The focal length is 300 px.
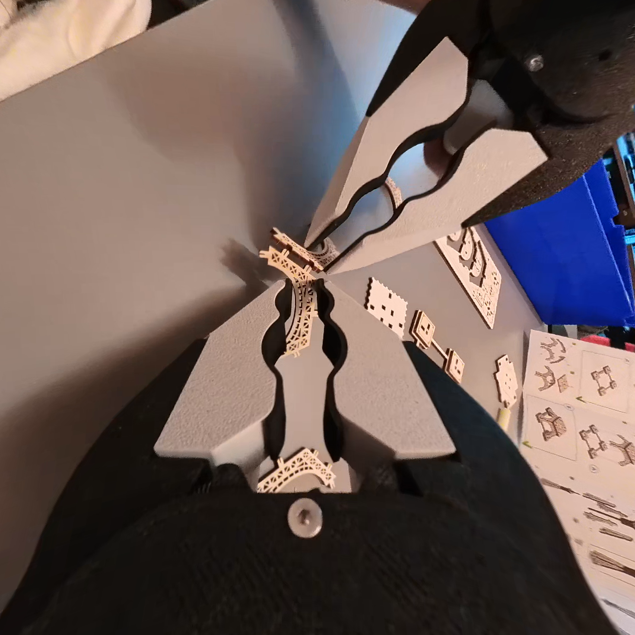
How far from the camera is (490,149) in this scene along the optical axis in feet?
0.420

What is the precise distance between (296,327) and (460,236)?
10.69 inches

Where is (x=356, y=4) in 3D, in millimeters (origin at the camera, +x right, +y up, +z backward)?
(36, 288, -268)

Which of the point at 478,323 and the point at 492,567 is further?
the point at 478,323

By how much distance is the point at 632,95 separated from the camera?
11.5cm

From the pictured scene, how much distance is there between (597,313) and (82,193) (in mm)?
593

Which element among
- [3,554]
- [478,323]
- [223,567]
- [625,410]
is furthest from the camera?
[625,410]

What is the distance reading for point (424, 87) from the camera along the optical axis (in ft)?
0.413

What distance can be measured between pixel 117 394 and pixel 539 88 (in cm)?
20.5

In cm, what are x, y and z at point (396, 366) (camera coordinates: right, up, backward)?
(2.2, -1.4, -8.6)

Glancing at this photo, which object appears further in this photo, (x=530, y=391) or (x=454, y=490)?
(x=530, y=391)

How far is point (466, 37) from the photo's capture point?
0.121m

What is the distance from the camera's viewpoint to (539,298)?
1.539 ft

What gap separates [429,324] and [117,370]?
23.3 centimetres

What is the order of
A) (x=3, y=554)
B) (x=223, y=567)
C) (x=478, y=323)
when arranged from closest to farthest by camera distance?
(x=223, y=567) < (x=3, y=554) < (x=478, y=323)

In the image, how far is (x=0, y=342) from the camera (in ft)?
0.316

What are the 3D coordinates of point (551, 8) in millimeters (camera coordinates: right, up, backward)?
(87, 115, -112)

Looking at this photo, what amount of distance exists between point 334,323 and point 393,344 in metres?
0.020

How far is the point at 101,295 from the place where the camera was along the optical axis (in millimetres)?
117

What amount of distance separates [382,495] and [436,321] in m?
0.256

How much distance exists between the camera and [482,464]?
2.51 inches

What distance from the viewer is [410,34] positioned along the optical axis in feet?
0.403
